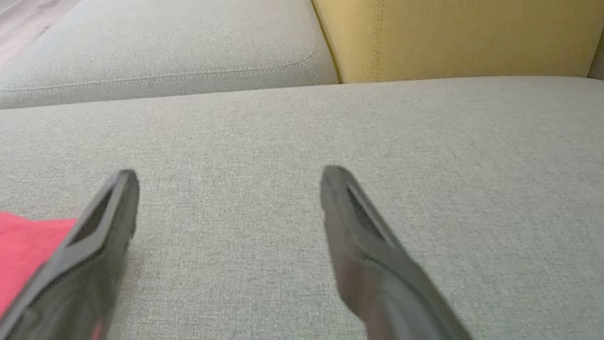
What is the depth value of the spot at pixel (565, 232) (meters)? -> 0.32 meters
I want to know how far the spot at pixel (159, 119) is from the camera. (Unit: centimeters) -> 45 centimeters
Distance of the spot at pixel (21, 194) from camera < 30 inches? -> yes
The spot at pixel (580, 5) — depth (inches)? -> 23 inches
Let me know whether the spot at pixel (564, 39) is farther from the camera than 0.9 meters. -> no
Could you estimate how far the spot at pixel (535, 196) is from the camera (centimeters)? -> 34 centimeters
